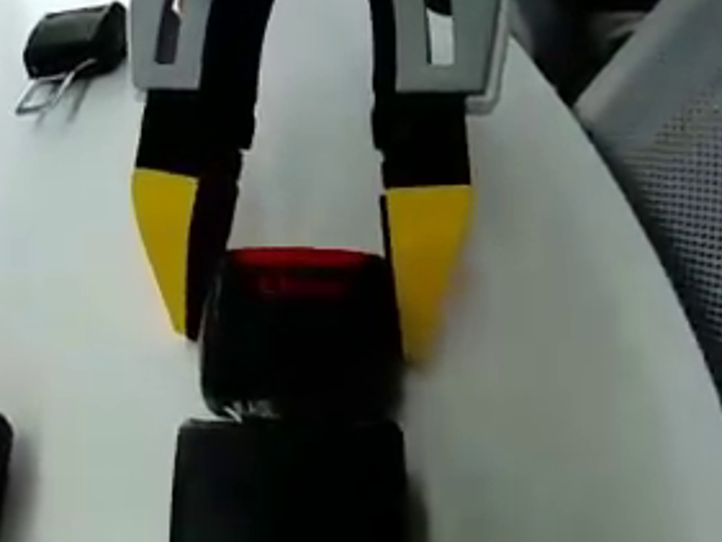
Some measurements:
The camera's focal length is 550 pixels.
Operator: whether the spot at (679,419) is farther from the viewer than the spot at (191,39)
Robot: yes
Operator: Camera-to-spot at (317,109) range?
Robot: 22.5 cm
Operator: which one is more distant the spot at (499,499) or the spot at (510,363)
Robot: the spot at (510,363)
